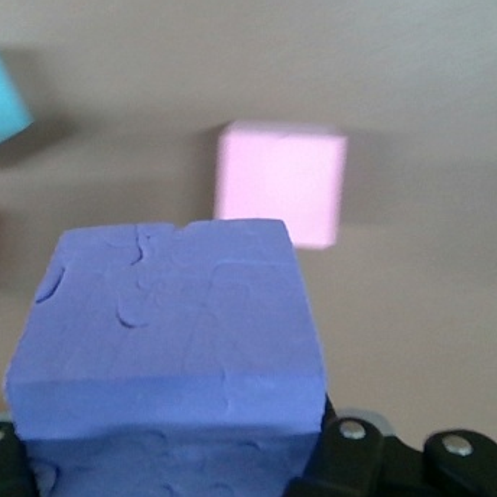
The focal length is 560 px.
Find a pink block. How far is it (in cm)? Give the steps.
Position in the image: (279, 171)
Endpoints: (219, 177), (339, 189)
Apparent span = √((339 − 219)² + (189 − 177)²) = 121 px
Physical span ≈ 6.5 cm
Depth = focal length × physical span / apparent span = 560 × 6.5 / 121 = 30.1 cm
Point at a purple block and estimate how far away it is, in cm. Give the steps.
Position in the image: (166, 330)
Endpoints: (24, 331), (313, 328)
Apparent span = √((313 − 24)² + (331 − 328)²) = 289 px
Physical span ≈ 6.0 cm
Depth = focal length × physical span / apparent span = 560 × 6.0 / 289 = 11.6 cm
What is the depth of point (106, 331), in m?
0.115
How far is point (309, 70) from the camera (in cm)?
34.6
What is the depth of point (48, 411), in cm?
10.5
